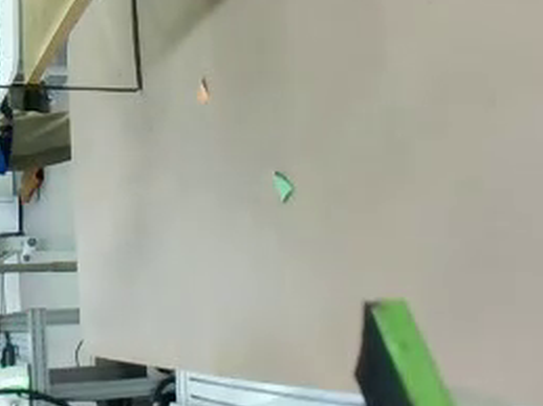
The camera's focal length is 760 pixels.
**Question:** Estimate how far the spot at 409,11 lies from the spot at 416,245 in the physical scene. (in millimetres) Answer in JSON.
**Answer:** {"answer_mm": 161}

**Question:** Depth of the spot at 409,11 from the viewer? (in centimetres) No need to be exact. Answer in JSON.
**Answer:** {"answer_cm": 51}

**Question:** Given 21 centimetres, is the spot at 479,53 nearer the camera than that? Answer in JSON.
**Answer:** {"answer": false}

